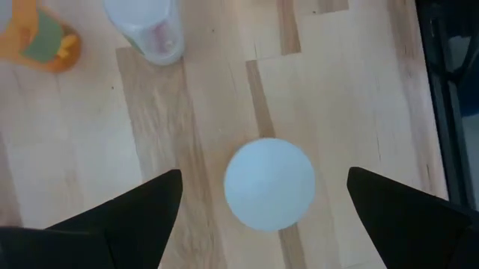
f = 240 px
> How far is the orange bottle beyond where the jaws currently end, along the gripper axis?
0.049 m
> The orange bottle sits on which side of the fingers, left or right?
Left
